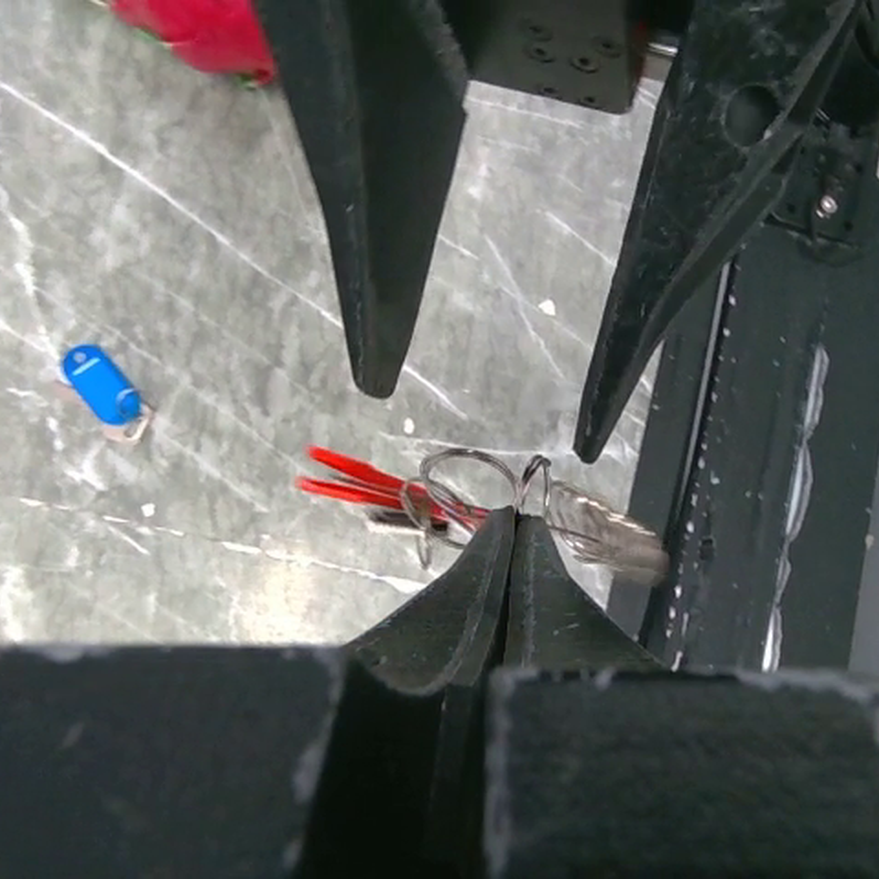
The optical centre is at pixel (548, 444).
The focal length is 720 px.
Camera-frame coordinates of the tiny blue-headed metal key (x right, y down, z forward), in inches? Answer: [-9.3, -1.4, 14.6]
